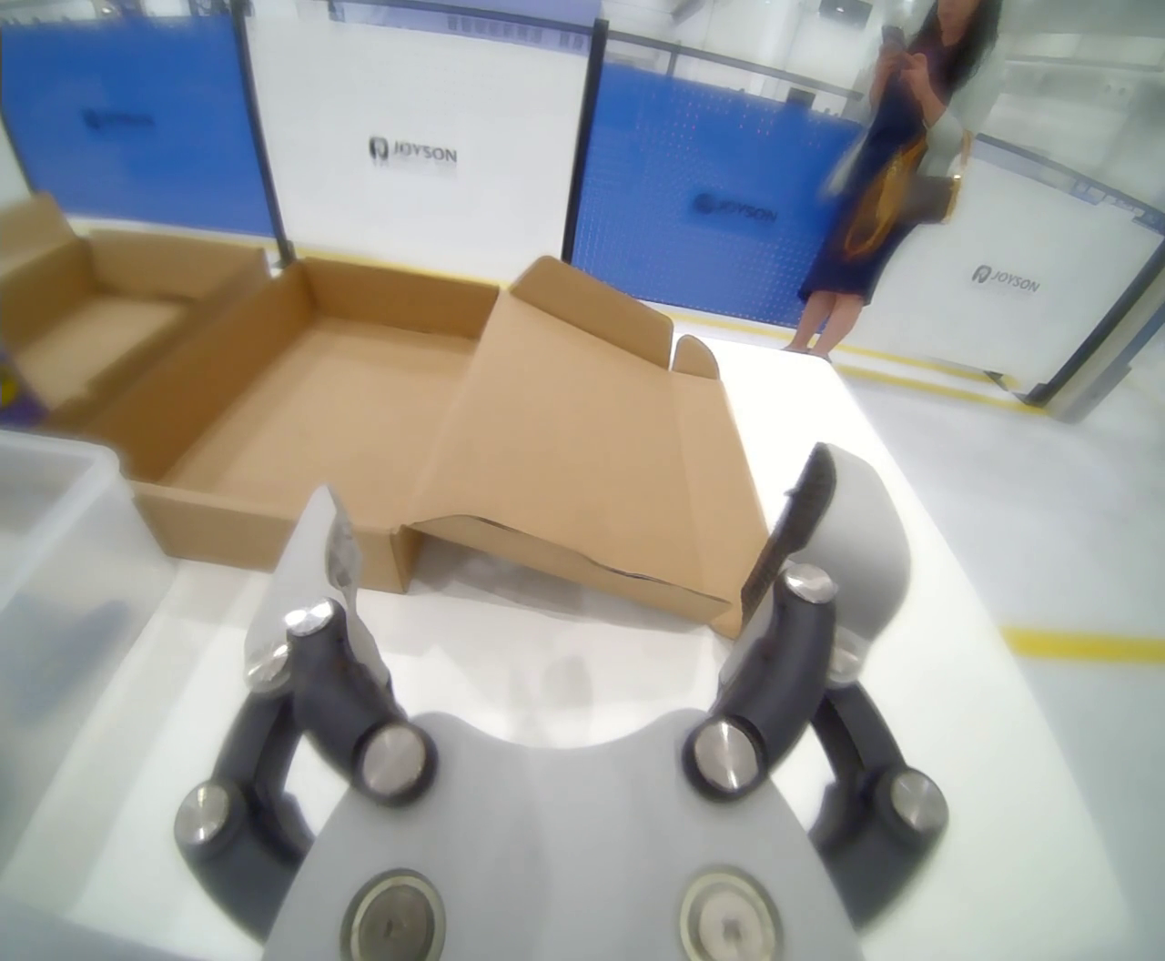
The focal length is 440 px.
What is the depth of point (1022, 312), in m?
2.303
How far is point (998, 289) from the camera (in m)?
2.226
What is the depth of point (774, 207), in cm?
199.3
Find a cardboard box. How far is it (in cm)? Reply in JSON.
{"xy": [535, 425], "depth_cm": 33.7}
